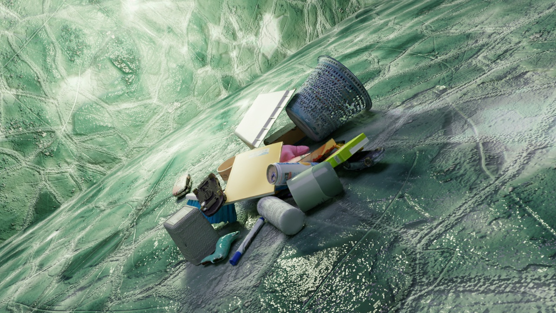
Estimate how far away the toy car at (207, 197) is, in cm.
98.8
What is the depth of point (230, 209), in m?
0.999
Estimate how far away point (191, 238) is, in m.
0.930
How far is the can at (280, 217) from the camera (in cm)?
89.7
